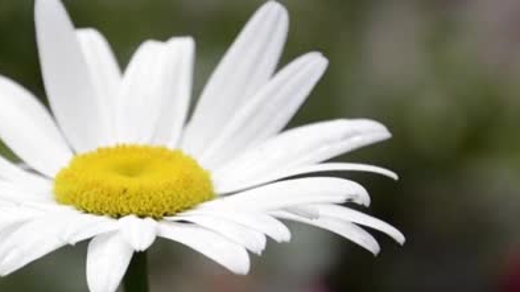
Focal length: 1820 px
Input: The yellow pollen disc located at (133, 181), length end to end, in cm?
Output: 2.2 cm
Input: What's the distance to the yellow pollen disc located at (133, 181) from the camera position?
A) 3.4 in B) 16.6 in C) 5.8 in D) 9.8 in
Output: D
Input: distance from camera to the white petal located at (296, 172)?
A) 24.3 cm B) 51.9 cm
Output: A
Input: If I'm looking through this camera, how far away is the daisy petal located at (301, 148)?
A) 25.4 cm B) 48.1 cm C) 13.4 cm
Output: A
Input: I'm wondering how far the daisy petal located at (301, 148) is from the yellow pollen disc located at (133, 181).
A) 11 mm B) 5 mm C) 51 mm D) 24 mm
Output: D
